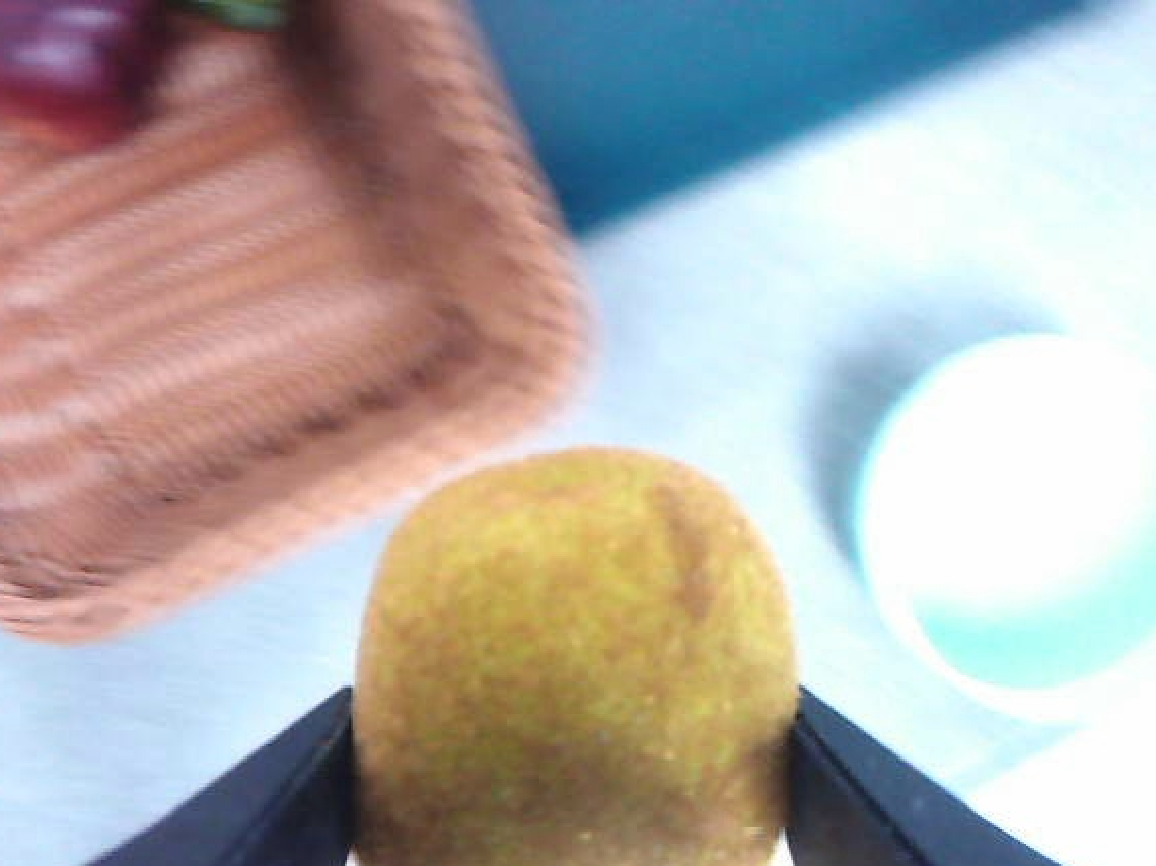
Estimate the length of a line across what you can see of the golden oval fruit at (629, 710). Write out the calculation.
Actual size: about 5.0 cm
Edges: (353, 710), (793, 710)
Size in pixels = 793 - 353 = 440 px
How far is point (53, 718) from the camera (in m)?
0.322
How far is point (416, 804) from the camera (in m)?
0.098
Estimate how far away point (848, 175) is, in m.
0.348
